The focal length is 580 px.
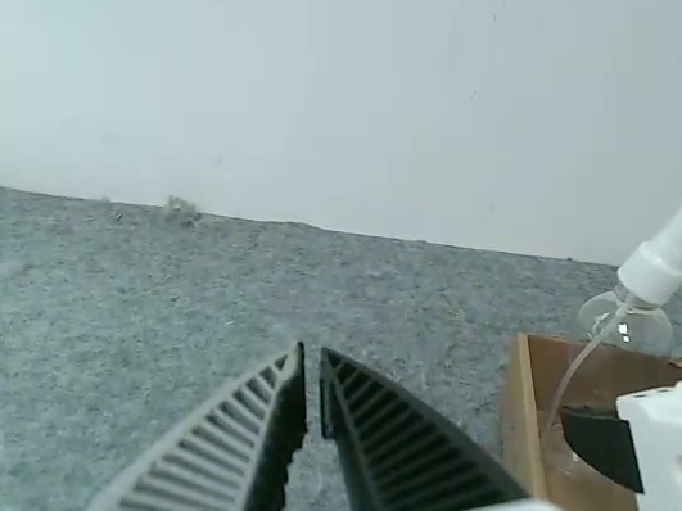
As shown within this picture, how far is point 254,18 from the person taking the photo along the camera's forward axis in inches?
16.84

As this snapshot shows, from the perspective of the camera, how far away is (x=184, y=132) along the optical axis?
0.48 metres

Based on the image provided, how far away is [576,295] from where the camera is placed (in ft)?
1.45

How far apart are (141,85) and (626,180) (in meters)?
0.39

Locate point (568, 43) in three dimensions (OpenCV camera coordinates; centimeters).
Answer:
(16.1, -15.1, 40.7)

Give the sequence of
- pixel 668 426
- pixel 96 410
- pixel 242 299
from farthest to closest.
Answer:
pixel 242 299, pixel 96 410, pixel 668 426

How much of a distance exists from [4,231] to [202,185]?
153 millimetres

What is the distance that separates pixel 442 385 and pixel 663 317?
0.434 ft

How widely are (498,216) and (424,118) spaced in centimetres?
10.5

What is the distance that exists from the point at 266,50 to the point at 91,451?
0.30 meters

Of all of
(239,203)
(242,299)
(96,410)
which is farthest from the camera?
(239,203)

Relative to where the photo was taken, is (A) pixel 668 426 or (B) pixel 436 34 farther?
(B) pixel 436 34

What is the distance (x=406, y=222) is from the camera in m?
0.49

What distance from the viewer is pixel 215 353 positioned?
35.5cm

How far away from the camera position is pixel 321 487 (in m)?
0.28

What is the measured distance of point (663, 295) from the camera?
0.24m

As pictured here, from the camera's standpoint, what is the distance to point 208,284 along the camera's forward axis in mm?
420

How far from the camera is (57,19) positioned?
448mm

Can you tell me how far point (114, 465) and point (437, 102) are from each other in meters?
0.32

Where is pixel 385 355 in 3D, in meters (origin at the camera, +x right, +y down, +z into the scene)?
(0.028, 0.063, 0.364)

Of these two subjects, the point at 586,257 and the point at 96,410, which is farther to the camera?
the point at 586,257

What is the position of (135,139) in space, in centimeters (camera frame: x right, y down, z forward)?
(-16.9, -9.6, 48.7)
